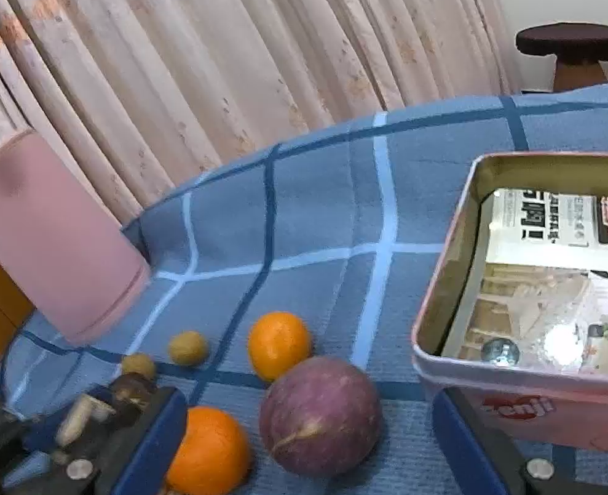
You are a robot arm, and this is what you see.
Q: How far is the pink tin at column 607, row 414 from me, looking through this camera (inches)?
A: That's 3.3 in.
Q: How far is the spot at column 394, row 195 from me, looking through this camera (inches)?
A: That's 10.7 in.
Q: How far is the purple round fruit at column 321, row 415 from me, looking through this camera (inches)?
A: That's 4.9 in.
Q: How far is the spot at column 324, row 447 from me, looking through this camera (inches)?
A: That's 4.8 in.
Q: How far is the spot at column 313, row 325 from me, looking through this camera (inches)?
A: That's 8.9 in.
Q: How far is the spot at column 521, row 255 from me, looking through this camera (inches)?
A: That's 7.6 in.
